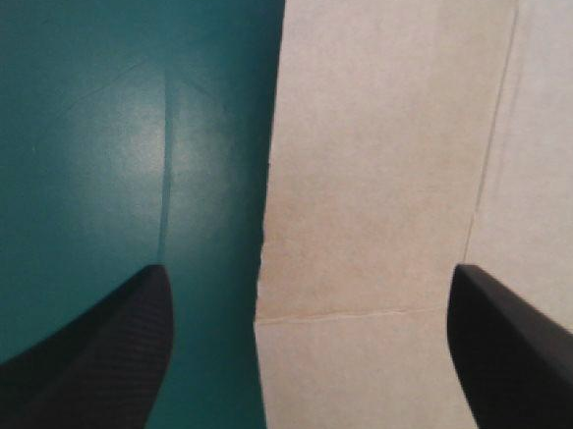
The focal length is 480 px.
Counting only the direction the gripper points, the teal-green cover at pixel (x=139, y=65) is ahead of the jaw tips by 5.2 in.
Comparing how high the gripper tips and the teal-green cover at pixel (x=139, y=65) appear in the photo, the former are lower.
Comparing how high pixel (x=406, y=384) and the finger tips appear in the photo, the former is lower.
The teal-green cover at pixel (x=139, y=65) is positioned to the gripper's left.
